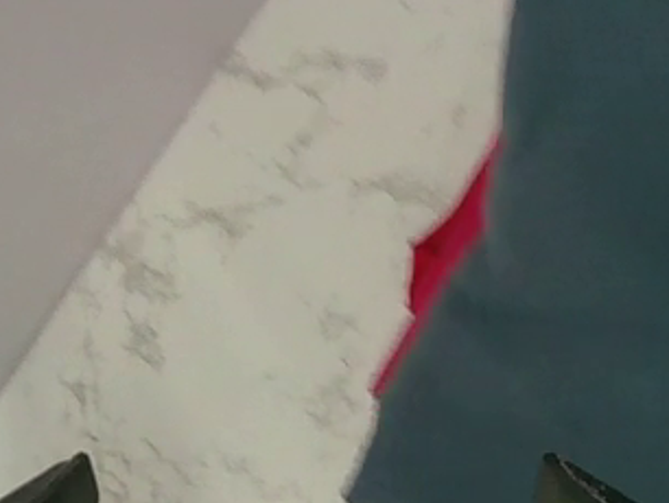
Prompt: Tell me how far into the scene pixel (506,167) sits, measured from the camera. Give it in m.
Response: 0.303 meters

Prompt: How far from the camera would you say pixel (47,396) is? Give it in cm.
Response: 65.3 centimeters

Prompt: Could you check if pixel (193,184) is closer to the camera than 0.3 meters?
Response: no

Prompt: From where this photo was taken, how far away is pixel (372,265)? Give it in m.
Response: 0.469 meters

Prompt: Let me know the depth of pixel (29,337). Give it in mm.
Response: 683 millimeters

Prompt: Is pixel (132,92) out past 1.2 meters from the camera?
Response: no

